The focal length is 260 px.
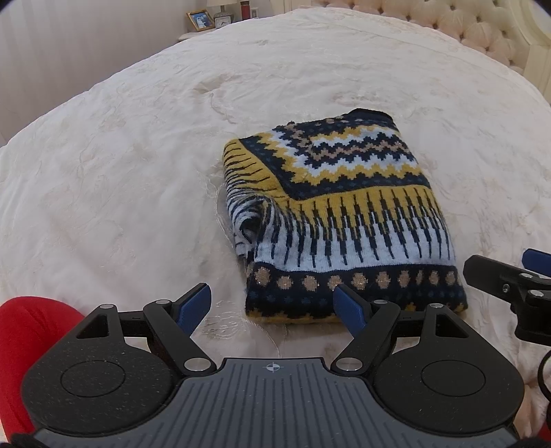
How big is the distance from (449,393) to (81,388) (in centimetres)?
9.1

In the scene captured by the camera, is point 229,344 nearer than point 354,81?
Yes

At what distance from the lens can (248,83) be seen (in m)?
0.44

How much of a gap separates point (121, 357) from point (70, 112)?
690 millimetres

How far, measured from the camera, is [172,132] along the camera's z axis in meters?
0.36

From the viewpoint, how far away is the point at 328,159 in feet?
0.74

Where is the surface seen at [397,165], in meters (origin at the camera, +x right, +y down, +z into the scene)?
(0.117, -0.061, 0.215)

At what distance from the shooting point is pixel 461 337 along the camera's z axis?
0.07m

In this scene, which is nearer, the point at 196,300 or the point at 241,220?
the point at 196,300

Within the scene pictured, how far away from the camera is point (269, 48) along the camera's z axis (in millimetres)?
594

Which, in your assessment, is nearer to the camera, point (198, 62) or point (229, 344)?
point (229, 344)

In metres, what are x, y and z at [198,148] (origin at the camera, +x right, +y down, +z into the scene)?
(-0.097, -0.110, 0.321)

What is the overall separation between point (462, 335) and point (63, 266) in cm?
34.4

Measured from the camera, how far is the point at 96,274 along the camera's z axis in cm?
21.9

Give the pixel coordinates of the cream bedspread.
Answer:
(120, 155)

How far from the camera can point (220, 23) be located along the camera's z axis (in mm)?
1169

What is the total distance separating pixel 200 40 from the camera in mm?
692

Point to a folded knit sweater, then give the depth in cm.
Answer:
(340, 214), 19.1 cm

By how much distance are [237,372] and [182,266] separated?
0.18 meters
